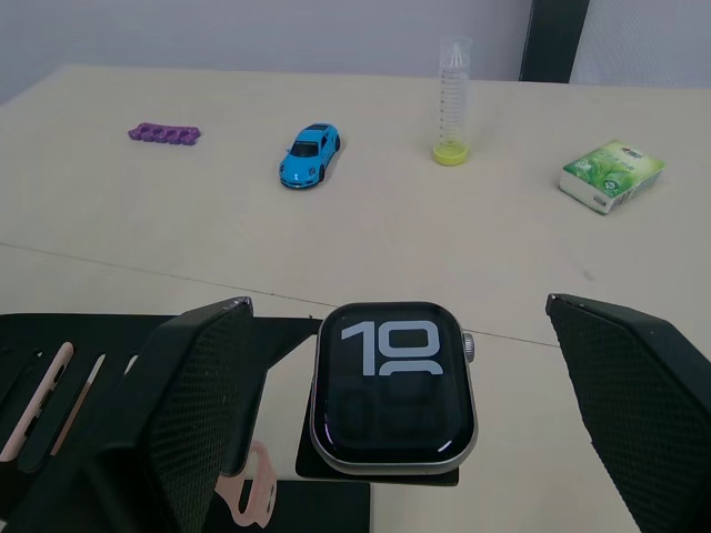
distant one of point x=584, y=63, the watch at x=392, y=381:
Point x=584, y=63
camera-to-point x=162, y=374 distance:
0.064m
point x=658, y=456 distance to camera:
0.067m
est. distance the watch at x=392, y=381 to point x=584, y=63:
0.729m
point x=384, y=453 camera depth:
0.088m
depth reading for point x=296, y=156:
0.451m
